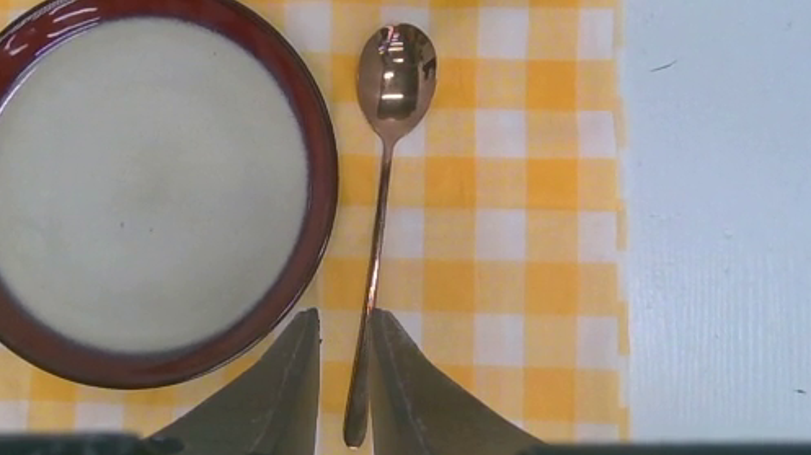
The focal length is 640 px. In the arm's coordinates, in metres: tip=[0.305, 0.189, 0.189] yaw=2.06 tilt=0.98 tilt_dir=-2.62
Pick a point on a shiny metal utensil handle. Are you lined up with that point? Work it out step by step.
Shiny metal utensil handle: pixel (354, 424)
Going straight down, the gripper lands at: (365, 318)
Error right in the picture ≈ -0.006 m
Error up in the picture ≈ -0.051 m
Picture right, in the arm's axes = (cos(yaw), sin(yaw)) = (cos(2.06), sin(2.06)) = (-0.470, 0.883)
Picture up, in the arm's axes = (-sin(yaw), cos(yaw)) = (-0.883, -0.470)
Move = error right × picture right + error up × picture up = -0.006 × (-0.470, 0.883) + (-0.051) × (-0.883, -0.470) = (0.048, 0.019) m
Goal = tip + move = (0.305, 0.189) + (0.048, 0.019) = (0.353, 0.208) m
Distance to move = √(0.048² + 0.019²) = 0.052 m
Lined up (within 0.02 m)? 0.052 ≥ 0.02, so no
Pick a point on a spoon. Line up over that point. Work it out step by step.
Spoon: pixel (398, 57)
Going straight down, the gripper lands at: (365, 318)
Error right in the picture ≈ 0.017 m
Error up in the picture ≈ 0.123 m
Picture right, in the arm's axes = (cos(yaw), sin(yaw)) = (cos(2.06), sin(2.06)) = (-0.470, 0.883)
Picture up, in the arm's axes = (-sin(yaw), cos(yaw)) = (-0.883, -0.470)
Move = error right × picture right + error up × picture up = 0.017 × (-0.470, 0.883) + 0.123 × (-0.883, -0.470) = (-0.117, -0.043) m
Goal = tip + move = (0.305, 0.189) + (-0.117, -0.043) = (0.188, 0.146) m
Distance to move = √((-0.117)² + (-0.043)²) = 0.125 m
Lined up before moving (within 0.02 m)? 0.125 ≥ 0.02, so no
